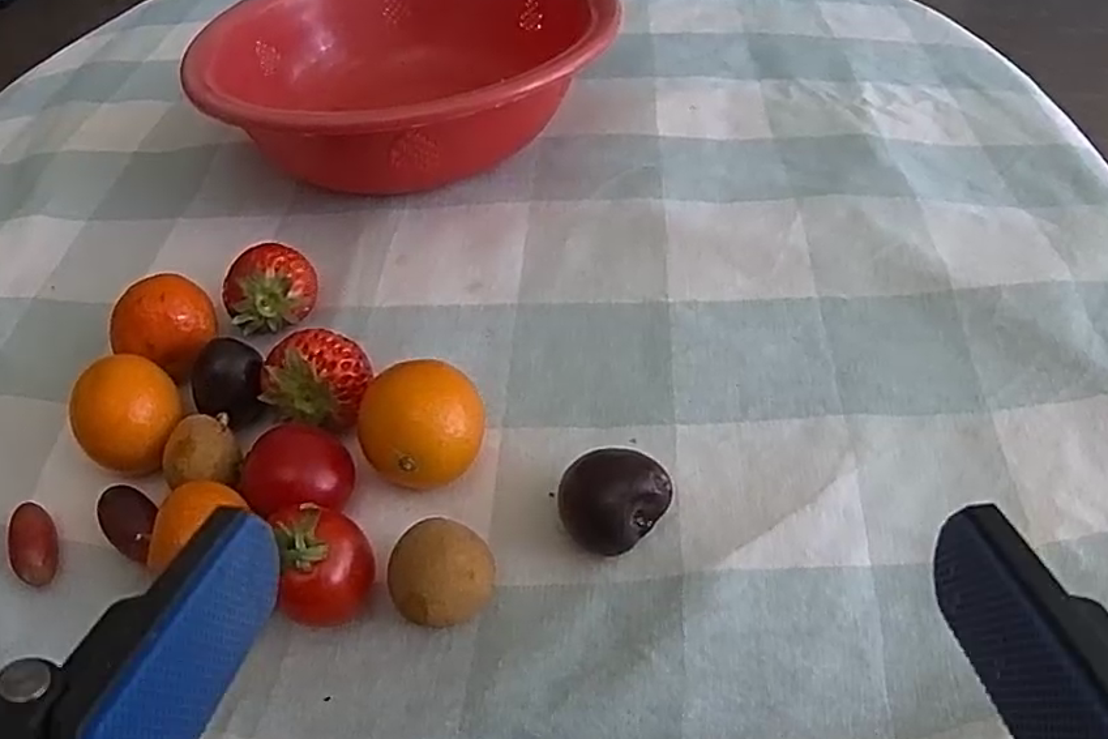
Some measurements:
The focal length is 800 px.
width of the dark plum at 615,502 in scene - 30 mm.
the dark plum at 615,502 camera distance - 203 mm.
